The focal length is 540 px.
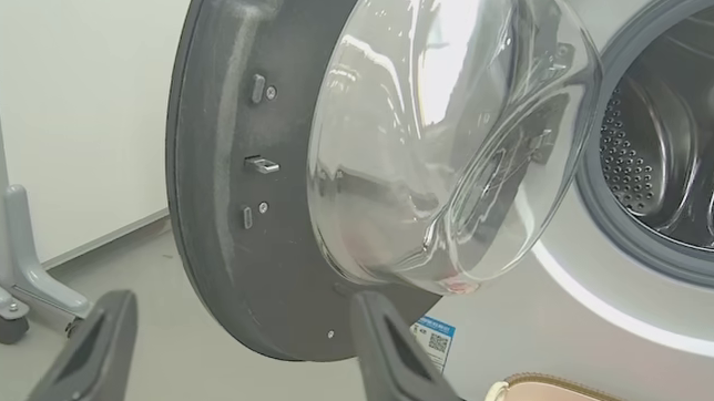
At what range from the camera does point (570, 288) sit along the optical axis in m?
0.691

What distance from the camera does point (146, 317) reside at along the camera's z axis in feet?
2.598

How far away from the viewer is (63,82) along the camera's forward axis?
2.699 ft

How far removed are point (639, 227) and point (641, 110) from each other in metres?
0.125

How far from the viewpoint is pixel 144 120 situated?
3.306ft

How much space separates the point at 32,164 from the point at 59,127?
75 millimetres

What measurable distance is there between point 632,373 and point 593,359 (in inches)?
1.68

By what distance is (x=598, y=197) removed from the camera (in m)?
0.622

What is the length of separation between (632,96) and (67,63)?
768 millimetres

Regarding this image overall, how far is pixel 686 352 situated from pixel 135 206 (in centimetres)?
91.6

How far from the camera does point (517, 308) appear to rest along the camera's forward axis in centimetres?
71.4

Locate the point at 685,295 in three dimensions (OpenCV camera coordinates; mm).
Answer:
(361, 107, 658)

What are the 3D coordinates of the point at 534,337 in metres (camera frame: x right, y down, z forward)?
(0.221, 0.173, 0.715)

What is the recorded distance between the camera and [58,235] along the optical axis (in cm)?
89.0

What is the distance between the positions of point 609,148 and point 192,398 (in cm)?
56.6

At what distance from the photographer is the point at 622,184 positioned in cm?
63.1

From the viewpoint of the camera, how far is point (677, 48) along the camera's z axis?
1.896 feet

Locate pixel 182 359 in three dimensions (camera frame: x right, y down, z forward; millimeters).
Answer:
(-242, 224, 721)
